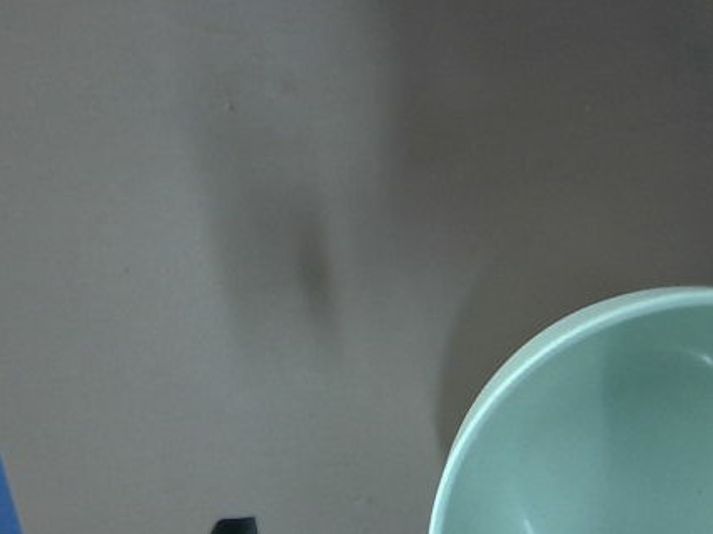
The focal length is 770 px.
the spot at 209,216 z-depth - 230 mm
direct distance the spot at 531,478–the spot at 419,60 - 128 mm
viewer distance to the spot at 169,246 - 233 mm
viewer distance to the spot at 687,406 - 229 mm
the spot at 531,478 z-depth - 231 mm
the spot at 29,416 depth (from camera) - 247 mm
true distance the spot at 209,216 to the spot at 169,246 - 15 mm
